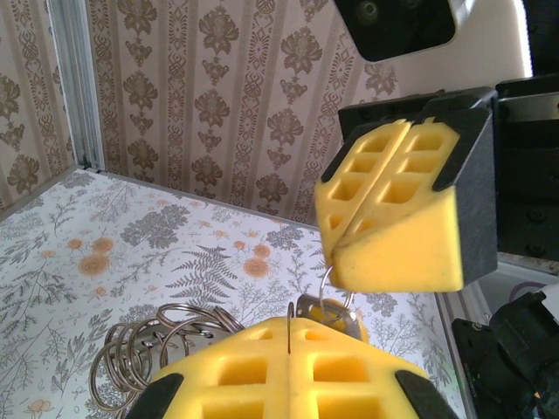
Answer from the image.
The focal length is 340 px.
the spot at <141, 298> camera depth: 461 millimeters
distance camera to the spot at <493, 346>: 475 millimeters
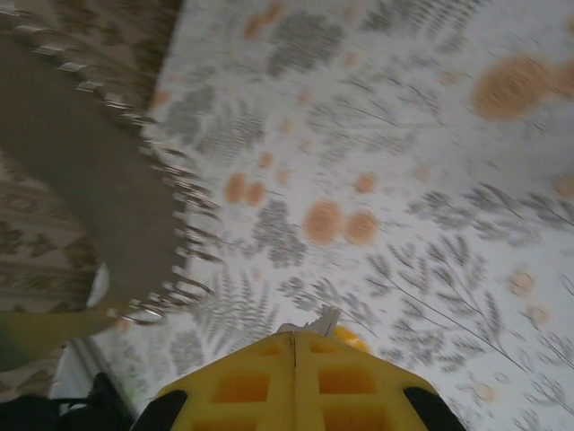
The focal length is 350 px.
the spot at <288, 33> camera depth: 424 millimeters
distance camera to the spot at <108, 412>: 475 millimeters
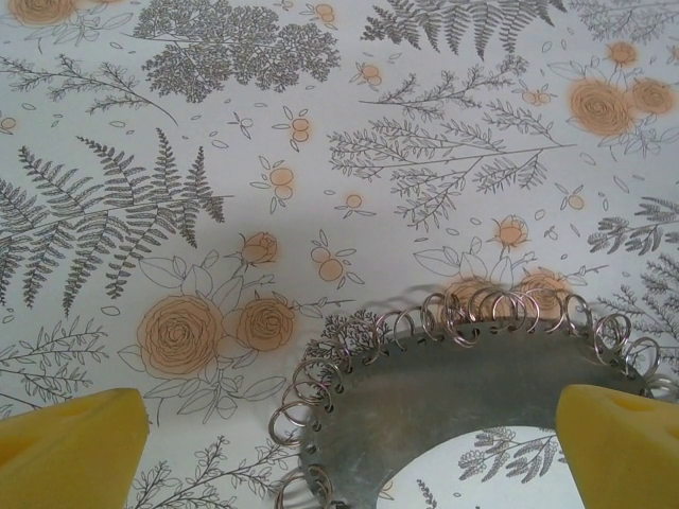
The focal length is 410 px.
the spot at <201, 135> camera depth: 238 millimeters
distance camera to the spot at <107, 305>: 201 millimeters
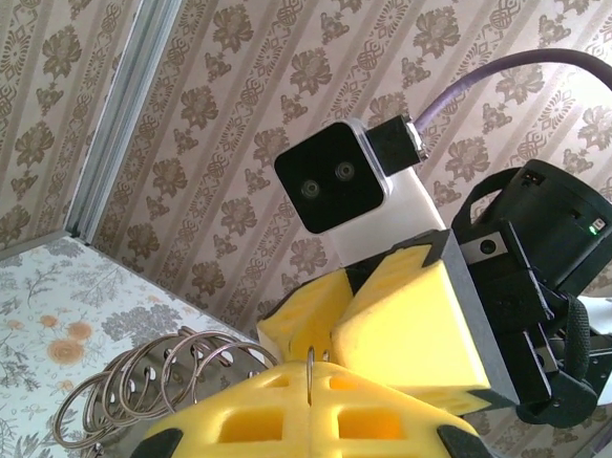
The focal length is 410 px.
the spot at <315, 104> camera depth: 655 millimeters
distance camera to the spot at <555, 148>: 620 millimeters
